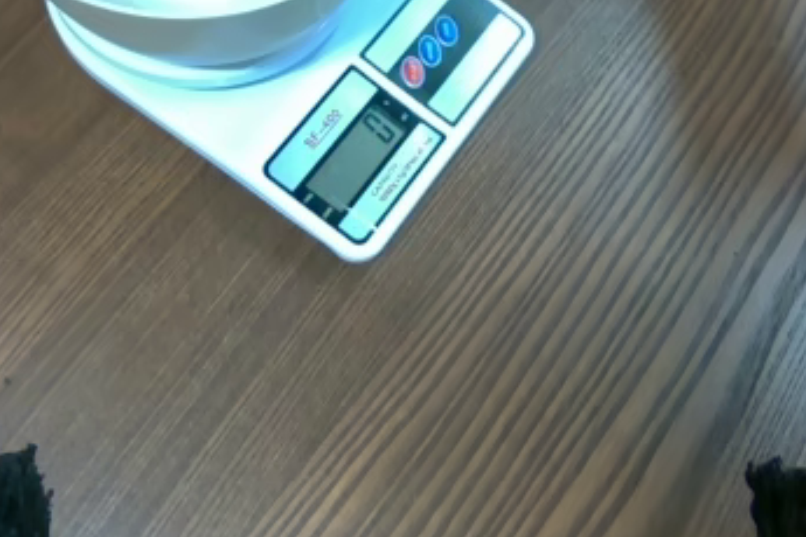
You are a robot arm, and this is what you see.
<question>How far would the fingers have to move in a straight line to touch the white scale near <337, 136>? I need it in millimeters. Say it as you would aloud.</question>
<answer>two hundred fifty-seven millimetres</answer>
